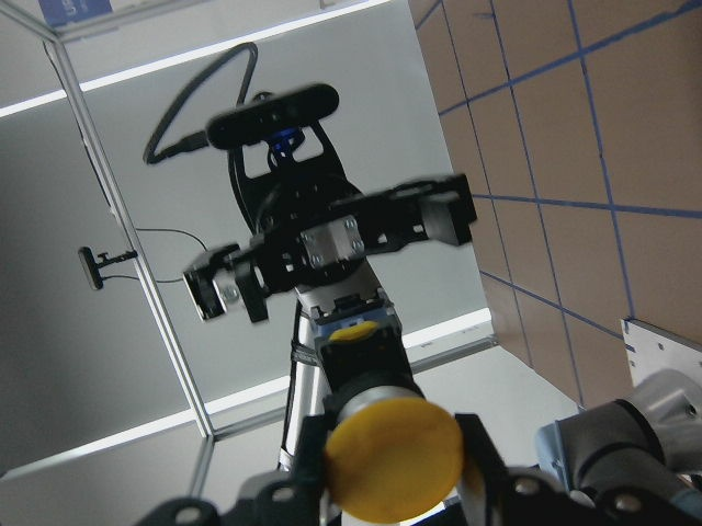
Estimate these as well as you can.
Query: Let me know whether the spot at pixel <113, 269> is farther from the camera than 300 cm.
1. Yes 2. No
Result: 2.
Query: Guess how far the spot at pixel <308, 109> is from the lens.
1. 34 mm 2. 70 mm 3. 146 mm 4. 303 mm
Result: 4.
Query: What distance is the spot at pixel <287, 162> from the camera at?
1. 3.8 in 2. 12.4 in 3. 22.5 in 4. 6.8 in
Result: 2.
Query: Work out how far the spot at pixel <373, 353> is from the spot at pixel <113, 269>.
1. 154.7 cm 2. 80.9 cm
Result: 1.
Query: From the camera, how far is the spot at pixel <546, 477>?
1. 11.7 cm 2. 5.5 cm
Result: 1.
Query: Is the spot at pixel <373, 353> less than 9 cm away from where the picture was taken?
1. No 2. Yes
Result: 1.
